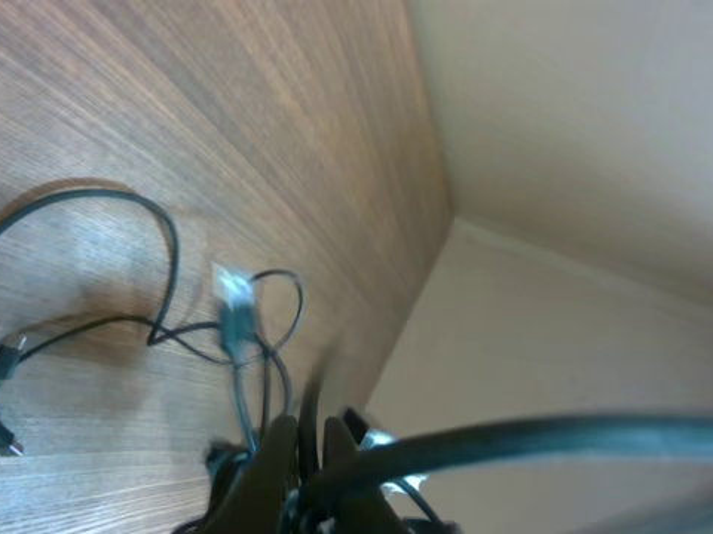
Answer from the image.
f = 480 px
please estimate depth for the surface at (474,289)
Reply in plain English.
Measured from the camera, the surface at (474,289) is 95.4 cm away.
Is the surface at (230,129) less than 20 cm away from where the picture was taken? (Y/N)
N
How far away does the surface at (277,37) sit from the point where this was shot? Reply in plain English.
Along the camera's viewing axis, the surface at (277,37) is 32.8 cm out.
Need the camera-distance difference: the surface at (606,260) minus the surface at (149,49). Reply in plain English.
Relative to the surface at (149,49), the surface at (606,260) is further back by 61.4 cm.
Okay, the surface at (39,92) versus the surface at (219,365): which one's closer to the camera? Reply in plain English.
Measured from the camera, the closer of the surface at (39,92) and the surface at (219,365) is the surface at (39,92).
